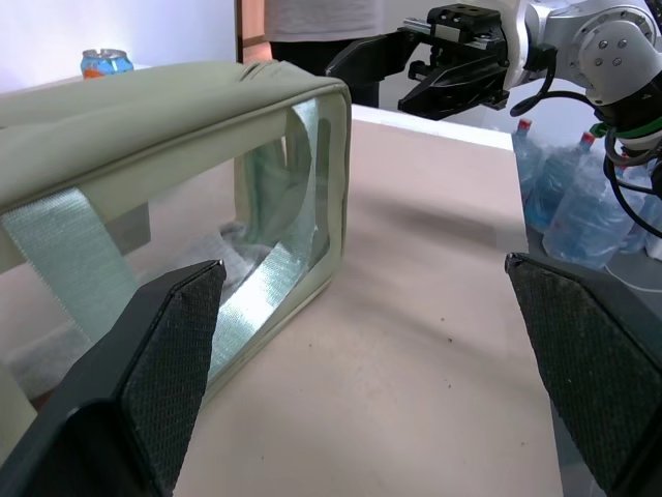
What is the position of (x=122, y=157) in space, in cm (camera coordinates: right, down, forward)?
(-8.0, -3.5, 15.4)

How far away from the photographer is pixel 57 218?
0.452 feet

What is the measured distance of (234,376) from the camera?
0.797 ft

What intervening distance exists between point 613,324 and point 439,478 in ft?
0.566

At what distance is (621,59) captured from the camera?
282 millimetres

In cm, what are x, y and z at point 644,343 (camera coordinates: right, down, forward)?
(4.8, 1.4, 6.1)

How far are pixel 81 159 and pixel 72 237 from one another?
28 mm

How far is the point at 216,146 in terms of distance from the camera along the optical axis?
0.191 m

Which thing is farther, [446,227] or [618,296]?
[446,227]

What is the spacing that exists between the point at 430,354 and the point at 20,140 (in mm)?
247

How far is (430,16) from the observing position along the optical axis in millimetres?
290

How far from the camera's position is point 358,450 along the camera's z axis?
0.697ft

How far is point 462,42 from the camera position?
0.276m

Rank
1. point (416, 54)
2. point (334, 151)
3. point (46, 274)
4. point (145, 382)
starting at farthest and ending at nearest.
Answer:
point (416, 54) → point (334, 151) → point (46, 274) → point (145, 382)

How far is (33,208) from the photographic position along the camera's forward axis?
133 millimetres

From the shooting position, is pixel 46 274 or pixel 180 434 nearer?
pixel 180 434

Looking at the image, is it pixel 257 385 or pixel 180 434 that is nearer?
pixel 180 434

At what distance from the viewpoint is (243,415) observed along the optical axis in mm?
223

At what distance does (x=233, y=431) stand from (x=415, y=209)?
301 mm

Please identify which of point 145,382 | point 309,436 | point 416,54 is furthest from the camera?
point 416,54

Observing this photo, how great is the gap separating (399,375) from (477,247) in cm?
18.4

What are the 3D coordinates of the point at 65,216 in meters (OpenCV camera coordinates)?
(-0.092, -0.011, 0.139)
